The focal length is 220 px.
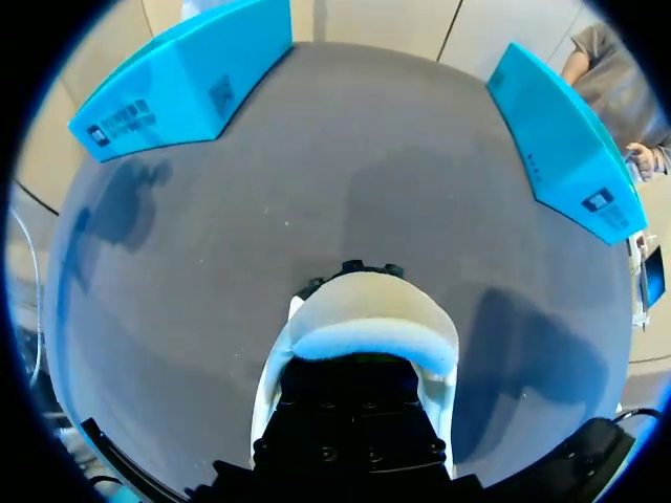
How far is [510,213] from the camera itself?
0.659 ft

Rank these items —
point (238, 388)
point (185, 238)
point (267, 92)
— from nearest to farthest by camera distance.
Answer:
point (238, 388), point (185, 238), point (267, 92)

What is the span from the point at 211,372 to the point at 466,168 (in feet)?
1.058

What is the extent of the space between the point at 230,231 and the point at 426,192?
18.2cm

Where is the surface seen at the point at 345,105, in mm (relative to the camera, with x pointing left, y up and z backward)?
(6, 185, -221)

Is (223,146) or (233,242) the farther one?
(223,146)

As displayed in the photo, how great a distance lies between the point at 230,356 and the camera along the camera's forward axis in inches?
5.64

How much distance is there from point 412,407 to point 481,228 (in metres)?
0.186

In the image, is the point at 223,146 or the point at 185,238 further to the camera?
the point at 223,146

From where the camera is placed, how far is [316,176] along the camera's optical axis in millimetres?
189

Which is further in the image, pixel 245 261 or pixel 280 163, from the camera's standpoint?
pixel 280 163

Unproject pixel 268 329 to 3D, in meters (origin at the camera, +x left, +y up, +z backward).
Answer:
(0.062, -0.054, -0.152)

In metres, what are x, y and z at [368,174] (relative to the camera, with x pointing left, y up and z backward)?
(-0.017, 0.077, -0.194)

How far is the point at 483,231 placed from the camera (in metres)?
0.190

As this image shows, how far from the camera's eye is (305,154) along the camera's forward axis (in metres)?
0.195

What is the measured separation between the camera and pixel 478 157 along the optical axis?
0.219 meters

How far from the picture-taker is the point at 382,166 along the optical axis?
19.8 centimetres

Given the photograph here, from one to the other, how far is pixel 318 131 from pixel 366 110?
7.0cm

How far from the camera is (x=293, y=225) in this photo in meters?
0.175

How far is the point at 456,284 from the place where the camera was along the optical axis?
0.173 m

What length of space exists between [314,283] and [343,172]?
104mm

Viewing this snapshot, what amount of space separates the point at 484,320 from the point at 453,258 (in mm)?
65

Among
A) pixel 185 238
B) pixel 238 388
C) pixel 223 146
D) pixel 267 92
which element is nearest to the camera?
pixel 238 388
